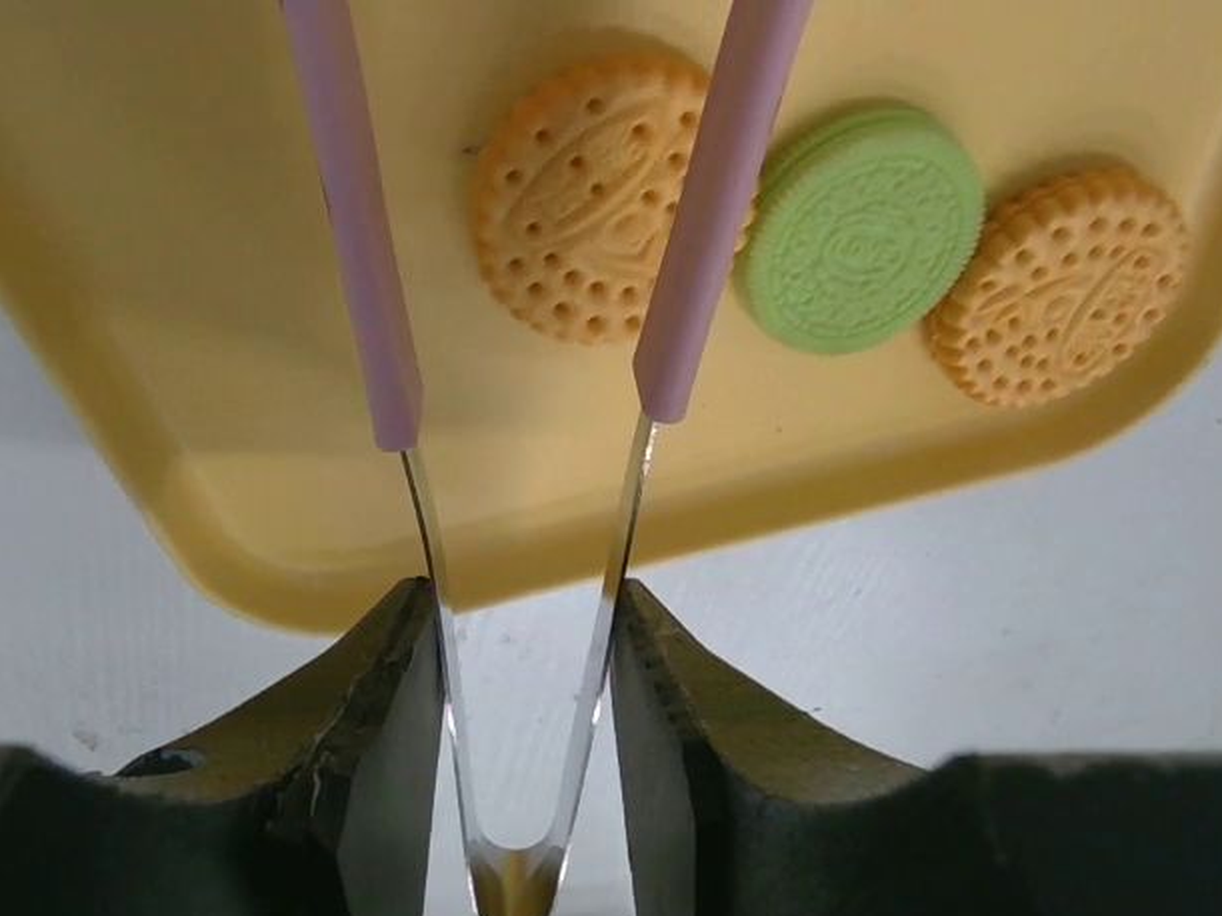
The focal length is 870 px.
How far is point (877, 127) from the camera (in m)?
0.144
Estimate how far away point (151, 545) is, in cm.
18.8
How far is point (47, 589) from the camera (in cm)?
19.0
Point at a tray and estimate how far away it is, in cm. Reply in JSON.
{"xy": [93, 119], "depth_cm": 13.0}
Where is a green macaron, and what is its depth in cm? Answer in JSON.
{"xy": [871, 205], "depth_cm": 15.3}
